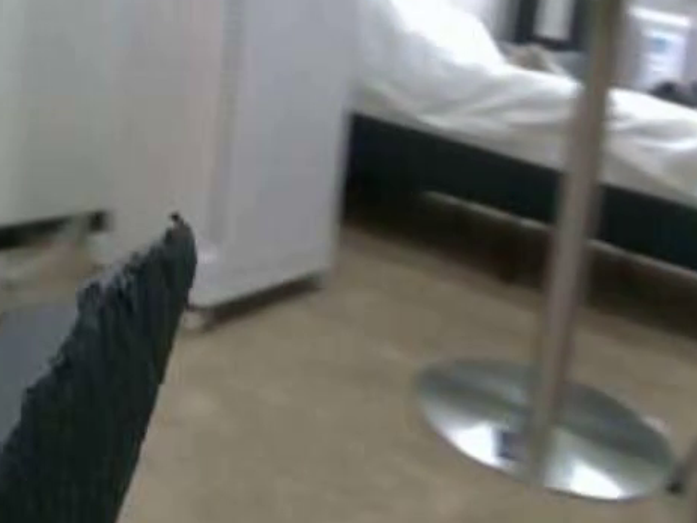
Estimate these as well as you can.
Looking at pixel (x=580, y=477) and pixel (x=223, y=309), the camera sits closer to pixel (x=580, y=477).
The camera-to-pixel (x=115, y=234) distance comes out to 1.55 m.
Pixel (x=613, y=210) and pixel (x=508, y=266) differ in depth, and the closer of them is pixel (x=613, y=210).
